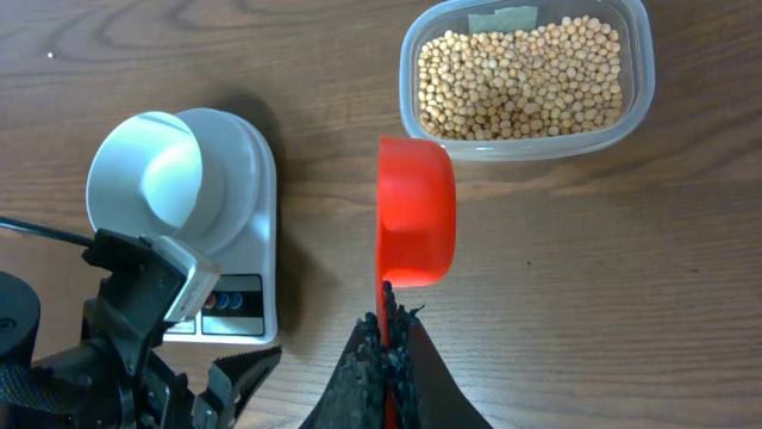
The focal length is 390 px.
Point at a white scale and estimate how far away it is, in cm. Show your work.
Location: (226, 227)
Opposite edges: (93, 227), (275, 226)
Apparent size = sqrt((275 - 93)^2 + (227 - 226)^2) = 182 px
True size ≈ 15.0 cm
Distance = focal length * true size / apparent size = 390 * 15.0 / 182 = 32.1 cm
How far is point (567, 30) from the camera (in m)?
0.274
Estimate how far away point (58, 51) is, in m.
0.494
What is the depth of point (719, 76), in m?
0.286
